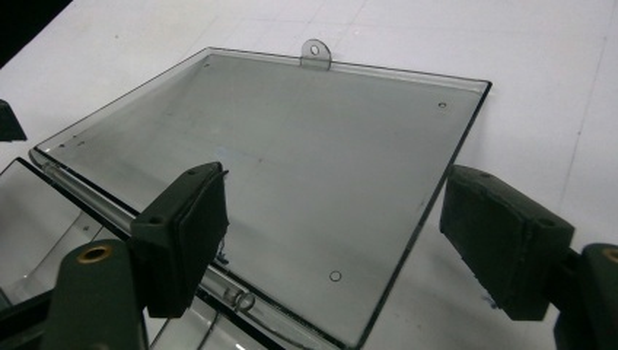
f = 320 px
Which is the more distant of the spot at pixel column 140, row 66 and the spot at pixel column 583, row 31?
spot at pixel column 140, row 66

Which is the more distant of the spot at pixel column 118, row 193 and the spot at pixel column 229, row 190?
spot at pixel column 118, row 193

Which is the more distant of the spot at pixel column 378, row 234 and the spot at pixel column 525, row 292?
spot at pixel column 378, row 234

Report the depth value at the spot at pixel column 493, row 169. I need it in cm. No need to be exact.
12

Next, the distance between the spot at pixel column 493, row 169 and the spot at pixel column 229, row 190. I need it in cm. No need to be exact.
12

